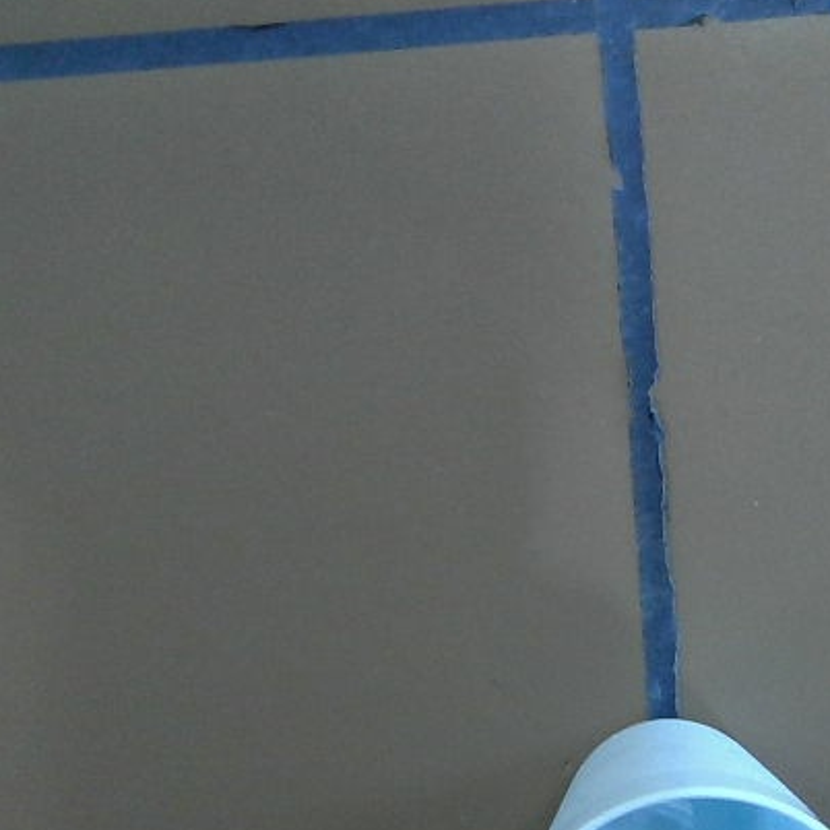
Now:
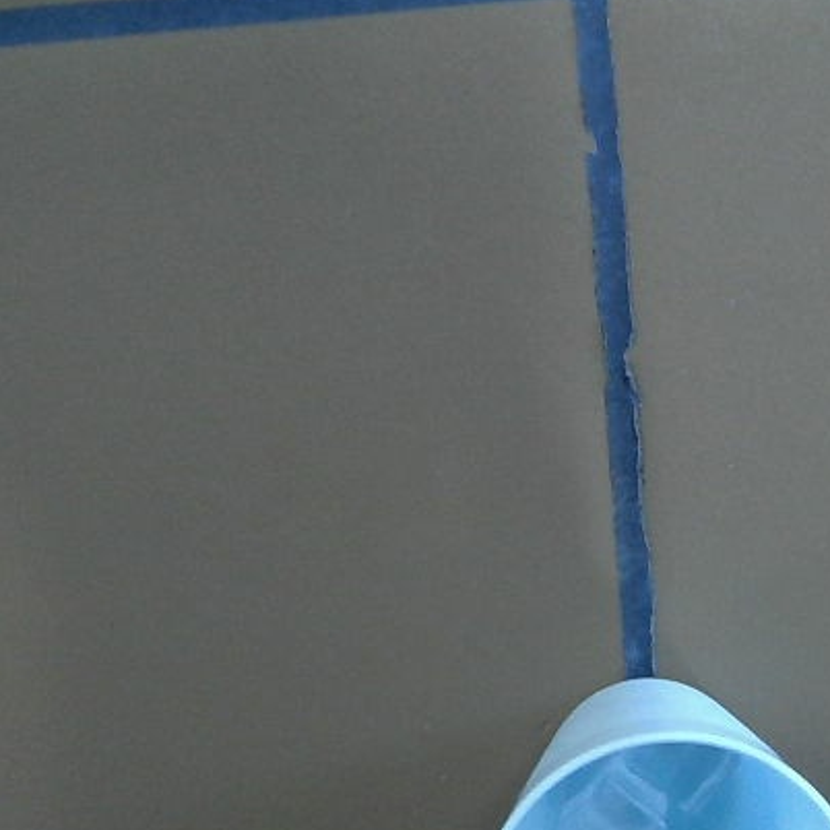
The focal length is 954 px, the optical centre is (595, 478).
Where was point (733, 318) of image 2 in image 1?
[759, 355]
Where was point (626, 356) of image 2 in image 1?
[651, 392]
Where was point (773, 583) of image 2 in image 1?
[799, 622]
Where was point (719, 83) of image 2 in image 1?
[745, 120]
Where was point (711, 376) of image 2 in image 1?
[736, 413]
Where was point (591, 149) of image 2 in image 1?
[617, 186]
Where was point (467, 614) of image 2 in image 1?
[488, 653]
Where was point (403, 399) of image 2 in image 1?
[425, 434]
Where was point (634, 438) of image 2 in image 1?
[659, 475]
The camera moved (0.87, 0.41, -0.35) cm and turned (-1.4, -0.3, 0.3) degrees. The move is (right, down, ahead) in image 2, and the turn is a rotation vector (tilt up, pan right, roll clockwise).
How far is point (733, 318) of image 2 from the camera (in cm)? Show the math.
In image 1: (759, 355)
Lens distortion: small
Corrected for the turn = (759, 355) rotated by (1.4, 0.3, -0.3) degrees = (764, 330)
Parallax in x = 764 - 733 = 31 px
Pixels from centre = 764 - 595 = 169 px
Depth = (focal length × move right - pixels from centre × move ahead) / parallax = (954 × 0.87 - 169 × (-0.35)) / 31 = (829.98 - (-59.15)) / 31 = 889.13 / 31 = 28.7 cm
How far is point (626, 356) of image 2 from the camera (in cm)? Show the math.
In image 1: (651, 392)
Lens distortion: small
Corrected for the turn = (651, 392) rotated by (1.4, 0.3, -0.3) degrees = (656, 368)
Parallax in x = 656 - 626 = 30 px
Pixels from centre = 656 - 595 = 61 px
Depth = (focal length × move right - pixels from centre × move ahead) / parallax = (954 × 0.87 - 61 × (-0.35)) / 30 = (829.98 - (-21.35)) / 30 = 851.33 / 30 = 28.4 cm
